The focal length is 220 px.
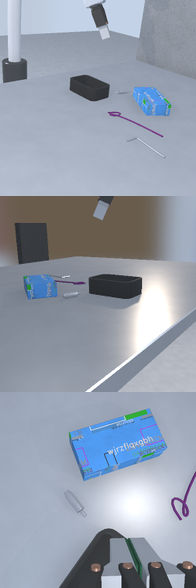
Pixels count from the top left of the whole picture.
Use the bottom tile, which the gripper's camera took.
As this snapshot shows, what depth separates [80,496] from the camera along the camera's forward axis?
1.082ft

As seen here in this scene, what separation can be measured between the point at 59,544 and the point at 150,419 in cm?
22.4

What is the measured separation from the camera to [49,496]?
326 mm

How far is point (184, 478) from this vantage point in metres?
0.351

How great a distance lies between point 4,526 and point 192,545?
27.0cm

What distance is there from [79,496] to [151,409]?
0.189 metres

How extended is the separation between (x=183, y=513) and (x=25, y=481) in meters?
0.238

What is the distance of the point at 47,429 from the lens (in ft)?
1.148

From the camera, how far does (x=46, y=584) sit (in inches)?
11.74

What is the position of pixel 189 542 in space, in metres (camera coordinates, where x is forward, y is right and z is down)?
(0.329, 0.132, 0.076)

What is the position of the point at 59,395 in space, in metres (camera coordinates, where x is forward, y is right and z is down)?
(0.366, -0.064, -0.156)

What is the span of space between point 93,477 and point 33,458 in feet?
0.315

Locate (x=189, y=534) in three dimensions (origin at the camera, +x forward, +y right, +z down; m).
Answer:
(0.332, 0.132, 0.064)

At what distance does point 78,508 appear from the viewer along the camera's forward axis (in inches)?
12.34

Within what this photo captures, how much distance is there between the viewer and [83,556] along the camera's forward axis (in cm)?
27.5

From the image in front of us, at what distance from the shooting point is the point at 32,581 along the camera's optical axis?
297 millimetres

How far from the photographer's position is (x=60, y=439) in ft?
1.141
